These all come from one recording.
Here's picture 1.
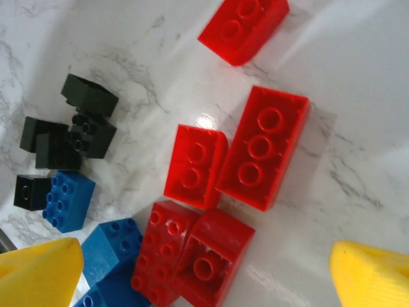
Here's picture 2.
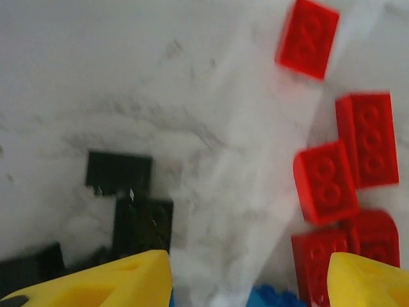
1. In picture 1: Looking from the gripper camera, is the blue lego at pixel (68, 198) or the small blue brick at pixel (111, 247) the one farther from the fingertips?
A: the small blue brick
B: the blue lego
B
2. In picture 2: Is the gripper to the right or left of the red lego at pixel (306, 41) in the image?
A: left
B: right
A
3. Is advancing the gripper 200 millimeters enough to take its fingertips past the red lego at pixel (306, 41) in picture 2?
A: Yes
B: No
A
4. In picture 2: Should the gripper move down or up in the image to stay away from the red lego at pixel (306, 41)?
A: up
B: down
B
